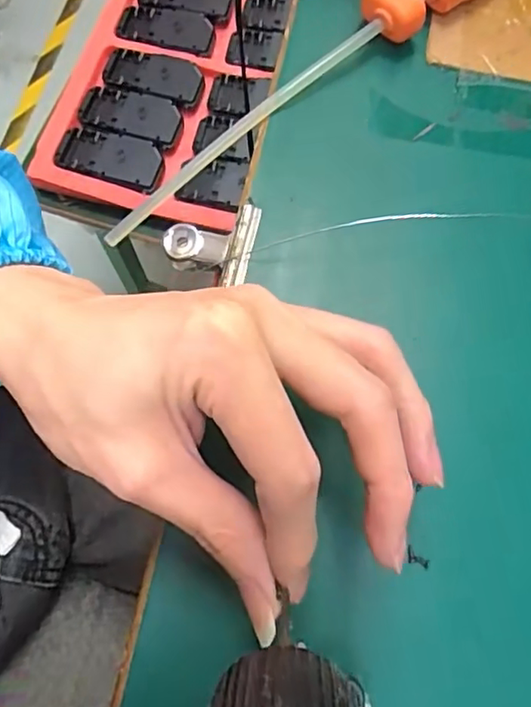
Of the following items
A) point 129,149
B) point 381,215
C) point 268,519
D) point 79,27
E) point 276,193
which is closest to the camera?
point 268,519

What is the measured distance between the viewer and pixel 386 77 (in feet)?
1.029

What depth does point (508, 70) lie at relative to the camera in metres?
0.315

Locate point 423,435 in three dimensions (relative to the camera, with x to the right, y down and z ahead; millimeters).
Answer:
(54, 27, 208)

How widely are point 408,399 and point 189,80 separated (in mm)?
558

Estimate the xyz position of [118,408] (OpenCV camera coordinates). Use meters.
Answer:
(-0.044, 0.016, 0.183)

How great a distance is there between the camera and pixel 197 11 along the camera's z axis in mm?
664

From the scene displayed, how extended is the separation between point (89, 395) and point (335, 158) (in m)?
0.188

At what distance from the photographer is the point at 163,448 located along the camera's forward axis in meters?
0.185

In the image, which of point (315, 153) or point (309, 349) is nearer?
point (309, 349)

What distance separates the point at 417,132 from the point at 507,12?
0.103 m

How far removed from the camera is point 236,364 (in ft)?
0.553

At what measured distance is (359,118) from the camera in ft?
1.004

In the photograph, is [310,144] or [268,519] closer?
[268,519]

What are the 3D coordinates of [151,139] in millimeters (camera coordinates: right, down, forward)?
(-123, -231, 613)

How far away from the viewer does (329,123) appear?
30.6 centimetres

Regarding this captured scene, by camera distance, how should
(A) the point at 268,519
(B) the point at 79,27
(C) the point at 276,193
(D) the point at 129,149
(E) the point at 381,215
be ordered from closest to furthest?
(A) the point at 268,519, (E) the point at 381,215, (C) the point at 276,193, (D) the point at 129,149, (B) the point at 79,27

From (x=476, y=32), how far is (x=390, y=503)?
0.914 feet

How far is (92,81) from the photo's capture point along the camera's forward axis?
64.1cm

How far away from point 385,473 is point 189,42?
62.7 cm

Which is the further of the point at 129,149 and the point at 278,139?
the point at 129,149

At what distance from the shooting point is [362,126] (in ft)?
1.000

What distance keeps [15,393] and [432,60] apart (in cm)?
27.6
